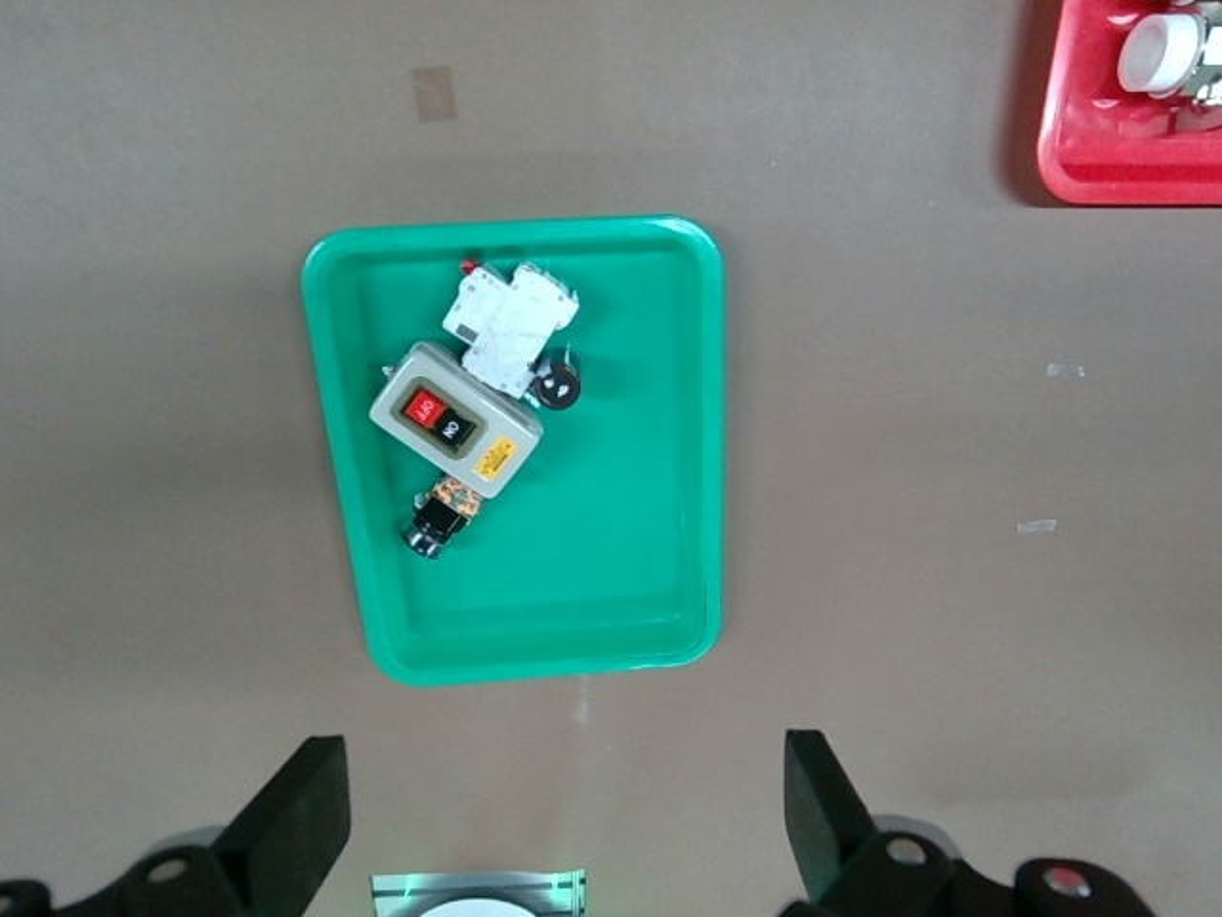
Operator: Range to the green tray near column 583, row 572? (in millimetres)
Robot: 569 mm
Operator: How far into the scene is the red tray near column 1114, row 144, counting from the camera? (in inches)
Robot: 19.1 in
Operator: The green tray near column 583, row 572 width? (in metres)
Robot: 0.261 m
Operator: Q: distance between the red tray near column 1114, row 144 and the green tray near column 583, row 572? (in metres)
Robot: 0.469 m
